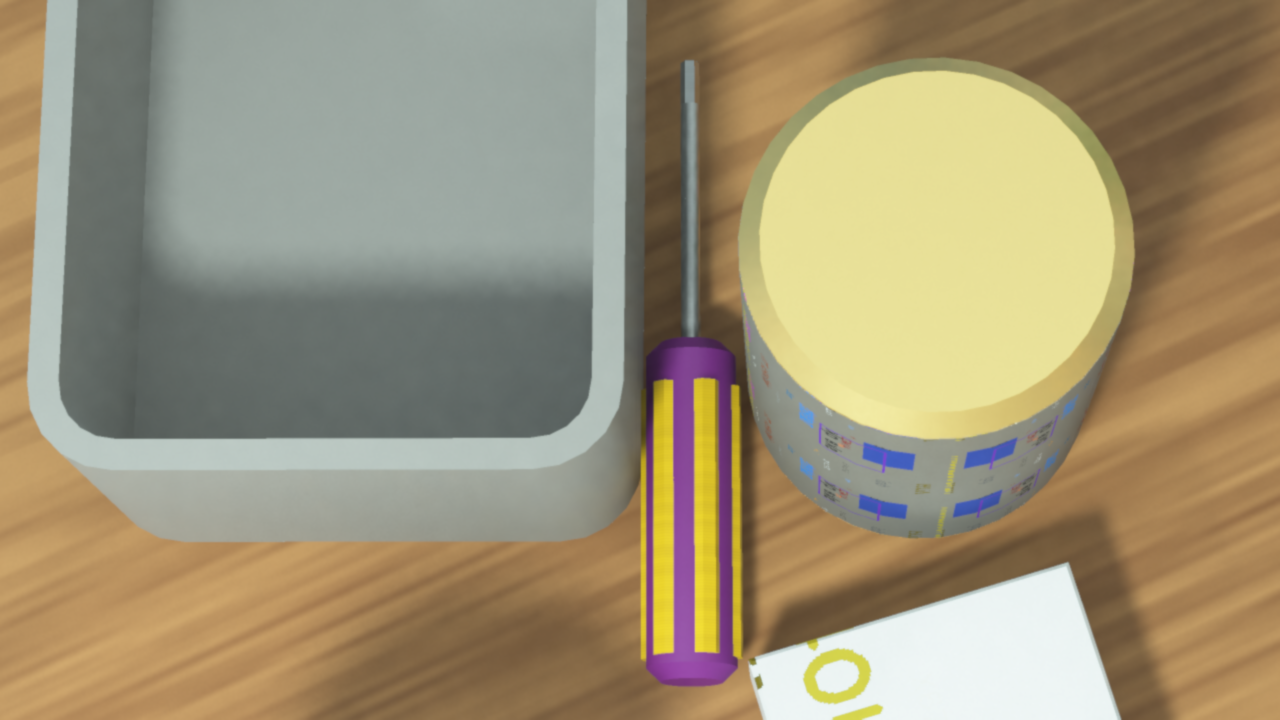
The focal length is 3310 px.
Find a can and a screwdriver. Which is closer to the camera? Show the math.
Can: at (930, 293), depth ≈ 61.3 cm
Screwdriver: at (691, 471), depth ≈ 69.9 cm
Depths: 61.3 < 69.9
Closer to the camera: can
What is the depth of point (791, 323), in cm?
61.3
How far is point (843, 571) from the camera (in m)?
0.713
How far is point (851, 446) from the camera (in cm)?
63.5
